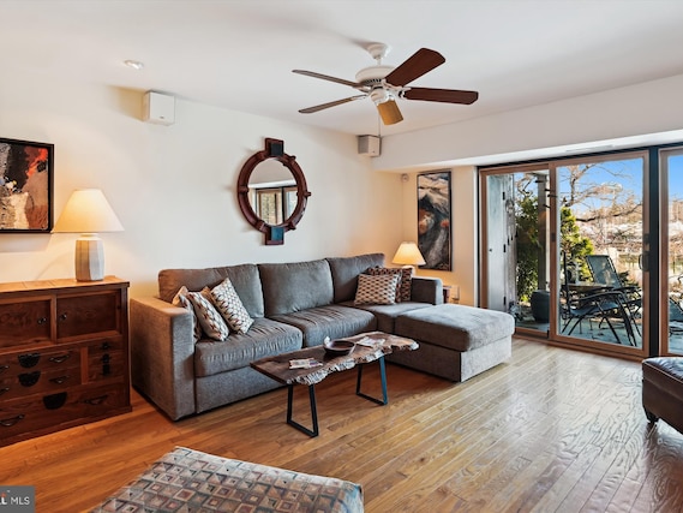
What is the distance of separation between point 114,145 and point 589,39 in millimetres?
3495

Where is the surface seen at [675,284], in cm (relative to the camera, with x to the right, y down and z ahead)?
(313, 26, 398)

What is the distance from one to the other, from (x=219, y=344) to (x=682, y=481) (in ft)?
9.11

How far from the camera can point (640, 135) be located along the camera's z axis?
3.46 meters

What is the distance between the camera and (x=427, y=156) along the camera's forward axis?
4904 millimetres

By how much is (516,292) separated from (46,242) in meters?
4.88

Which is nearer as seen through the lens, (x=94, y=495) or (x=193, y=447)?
(x=94, y=495)

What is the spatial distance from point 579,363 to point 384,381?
2160 mm

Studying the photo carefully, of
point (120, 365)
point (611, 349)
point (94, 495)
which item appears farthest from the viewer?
point (611, 349)

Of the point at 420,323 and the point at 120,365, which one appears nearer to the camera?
the point at 120,365

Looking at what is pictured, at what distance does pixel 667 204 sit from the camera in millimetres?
3957

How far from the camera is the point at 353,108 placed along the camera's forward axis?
13.3 ft

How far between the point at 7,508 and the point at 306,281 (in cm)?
281

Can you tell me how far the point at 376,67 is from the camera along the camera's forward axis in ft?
8.42

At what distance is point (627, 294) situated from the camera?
427 centimetres

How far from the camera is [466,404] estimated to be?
10.2 ft

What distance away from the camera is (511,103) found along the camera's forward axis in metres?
3.96

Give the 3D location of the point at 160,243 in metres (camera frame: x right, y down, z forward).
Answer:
(-1.60, -0.12, 3.67)

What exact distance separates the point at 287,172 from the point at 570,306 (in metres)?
3.44

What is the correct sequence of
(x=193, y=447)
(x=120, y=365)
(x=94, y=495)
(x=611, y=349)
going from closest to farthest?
(x=94, y=495) → (x=193, y=447) → (x=120, y=365) → (x=611, y=349)

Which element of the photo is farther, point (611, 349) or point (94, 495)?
point (611, 349)

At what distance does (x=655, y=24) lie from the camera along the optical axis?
2423mm

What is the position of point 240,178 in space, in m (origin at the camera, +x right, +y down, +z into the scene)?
(-1.00, -0.78, 4.15)
